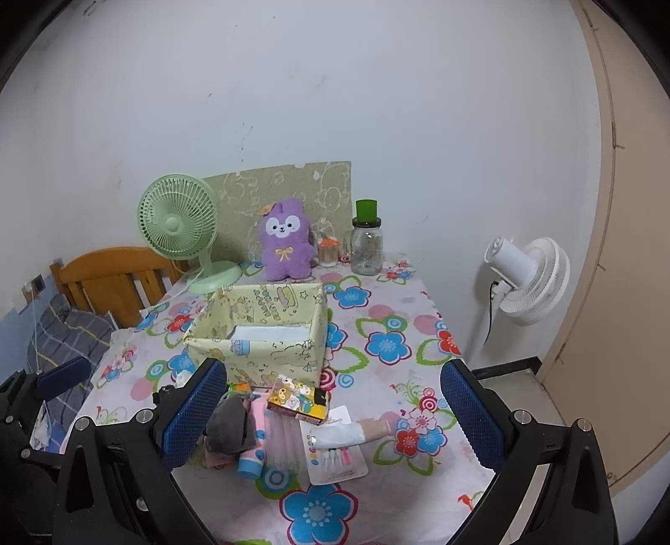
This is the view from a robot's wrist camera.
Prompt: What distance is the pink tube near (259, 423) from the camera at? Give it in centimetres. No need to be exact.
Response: 29

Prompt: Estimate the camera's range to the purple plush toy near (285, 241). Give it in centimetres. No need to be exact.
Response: 64

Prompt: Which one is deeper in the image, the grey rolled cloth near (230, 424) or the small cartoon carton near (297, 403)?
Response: small cartoon carton

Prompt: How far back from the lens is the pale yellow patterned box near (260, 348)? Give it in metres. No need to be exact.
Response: 0.32

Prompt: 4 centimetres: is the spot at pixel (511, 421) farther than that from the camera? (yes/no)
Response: Yes.

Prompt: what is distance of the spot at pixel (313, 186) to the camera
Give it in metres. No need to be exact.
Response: 0.68

